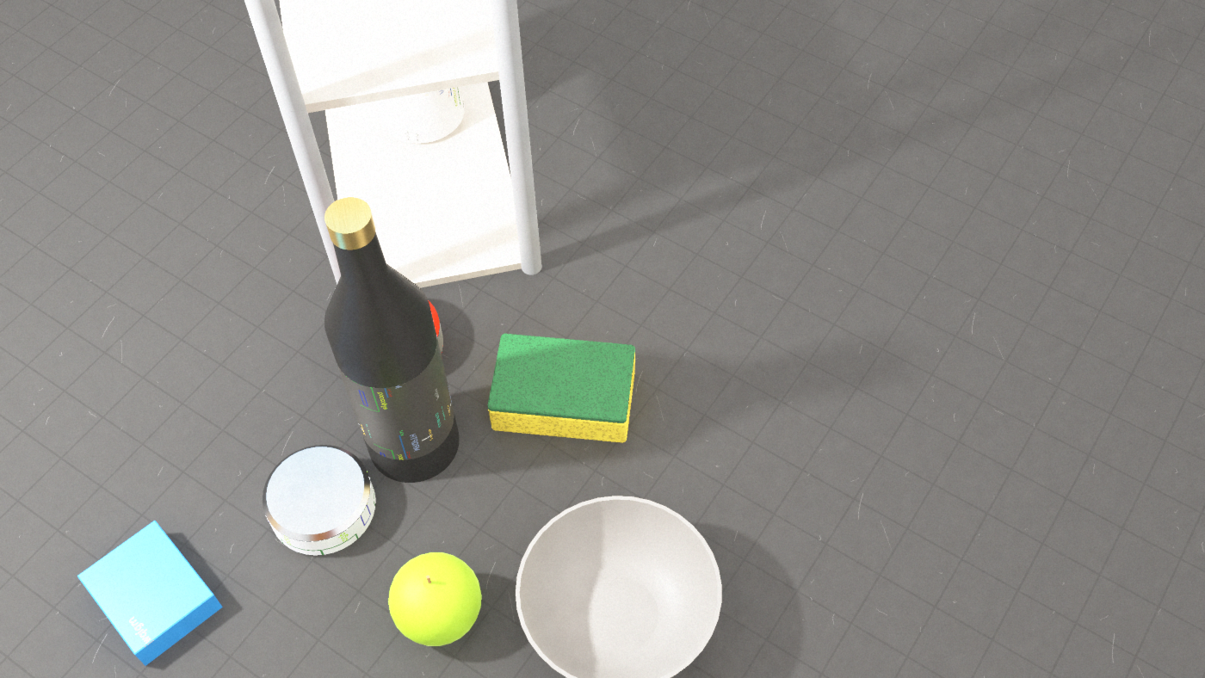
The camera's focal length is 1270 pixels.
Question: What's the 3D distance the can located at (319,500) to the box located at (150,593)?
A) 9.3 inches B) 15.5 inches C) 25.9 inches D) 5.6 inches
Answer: D

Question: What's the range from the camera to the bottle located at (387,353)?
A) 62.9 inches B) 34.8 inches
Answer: B

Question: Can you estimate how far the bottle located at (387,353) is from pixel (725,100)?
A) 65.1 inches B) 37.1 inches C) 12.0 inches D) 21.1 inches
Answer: D

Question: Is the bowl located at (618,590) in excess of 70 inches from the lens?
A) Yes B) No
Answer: B

